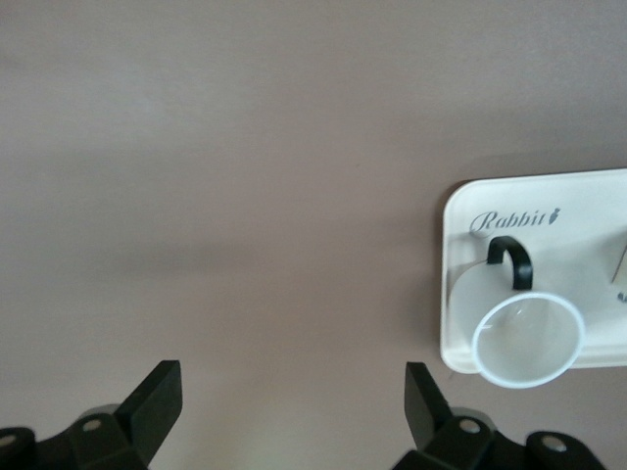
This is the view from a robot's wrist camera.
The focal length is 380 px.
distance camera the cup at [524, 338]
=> 0.383 metres
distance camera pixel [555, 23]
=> 0.320 metres
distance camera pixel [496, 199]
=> 0.369 metres
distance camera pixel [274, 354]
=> 0.441 metres
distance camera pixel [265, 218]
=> 0.387 metres
